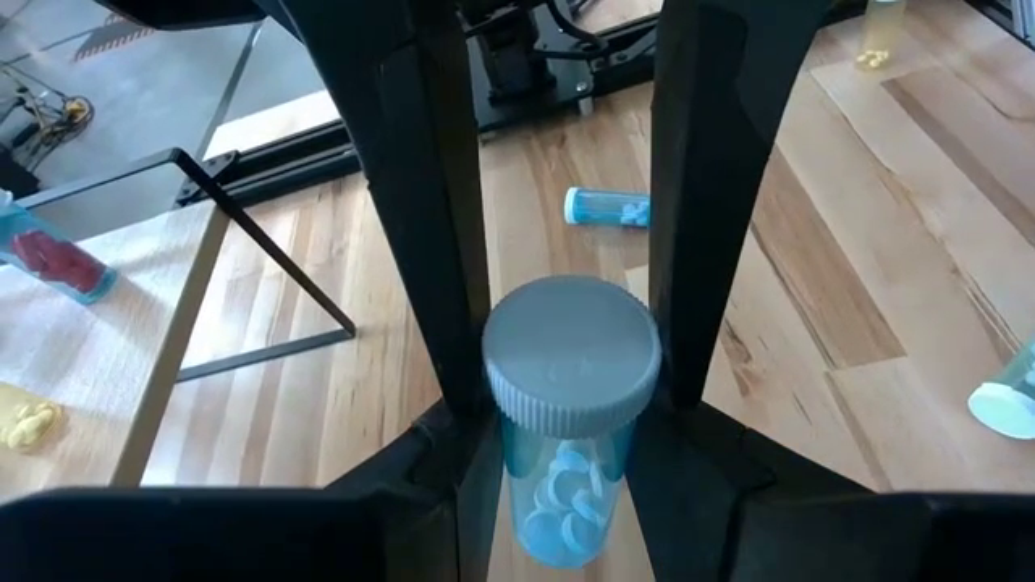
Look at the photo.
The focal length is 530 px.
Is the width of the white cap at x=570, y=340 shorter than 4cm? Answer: Yes.
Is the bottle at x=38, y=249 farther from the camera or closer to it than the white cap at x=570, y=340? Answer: Farther.
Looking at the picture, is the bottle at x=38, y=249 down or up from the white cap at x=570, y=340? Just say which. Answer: Up.
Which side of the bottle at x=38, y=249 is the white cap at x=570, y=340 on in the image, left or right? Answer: Right.
